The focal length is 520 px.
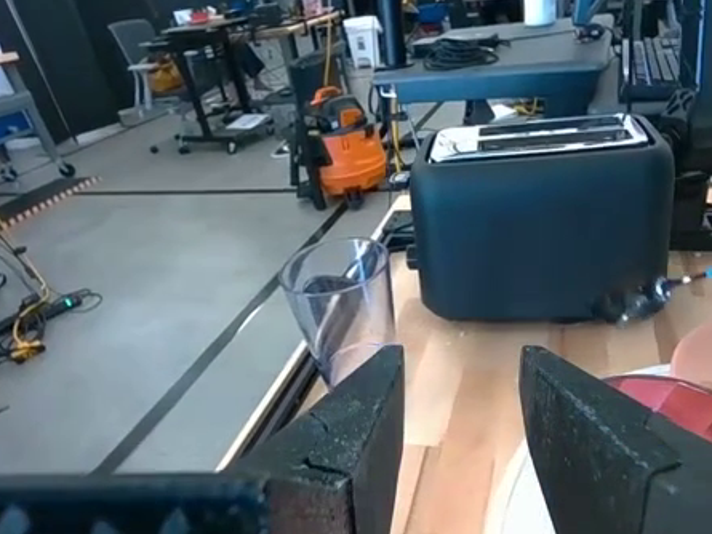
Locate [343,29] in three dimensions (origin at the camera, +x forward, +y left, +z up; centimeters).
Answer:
(421.3, 9.2, 190.4)

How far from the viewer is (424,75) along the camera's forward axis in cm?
99.1

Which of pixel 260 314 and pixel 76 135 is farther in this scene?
pixel 76 135

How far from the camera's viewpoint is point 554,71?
88.2 centimetres

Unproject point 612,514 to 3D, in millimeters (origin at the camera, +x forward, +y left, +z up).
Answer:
(62, -33, -32)

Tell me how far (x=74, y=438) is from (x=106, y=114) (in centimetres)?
380.4

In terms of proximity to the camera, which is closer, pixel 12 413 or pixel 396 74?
pixel 396 74

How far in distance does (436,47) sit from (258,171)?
2898 mm

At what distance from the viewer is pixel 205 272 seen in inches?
104.26

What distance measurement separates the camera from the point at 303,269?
0.418 m

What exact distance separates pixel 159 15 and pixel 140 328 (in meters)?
3.085

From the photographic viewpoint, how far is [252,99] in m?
4.636

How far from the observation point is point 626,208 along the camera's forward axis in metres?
0.427

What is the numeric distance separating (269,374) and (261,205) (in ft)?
5.354

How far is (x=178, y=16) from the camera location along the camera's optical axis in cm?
396.3

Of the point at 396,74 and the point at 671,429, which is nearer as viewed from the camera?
the point at 671,429

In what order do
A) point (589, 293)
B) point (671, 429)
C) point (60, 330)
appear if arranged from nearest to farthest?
point (671, 429)
point (589, 293)
point (60, 330)

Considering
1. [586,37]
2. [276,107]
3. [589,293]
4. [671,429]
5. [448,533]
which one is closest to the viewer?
[671,429]

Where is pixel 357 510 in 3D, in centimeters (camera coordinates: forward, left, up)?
(6.1, 0.0, -2.9)

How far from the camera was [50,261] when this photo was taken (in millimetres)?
3103

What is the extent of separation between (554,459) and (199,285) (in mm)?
2579

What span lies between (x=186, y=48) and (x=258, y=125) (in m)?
0.726

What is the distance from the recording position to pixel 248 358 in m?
1.967
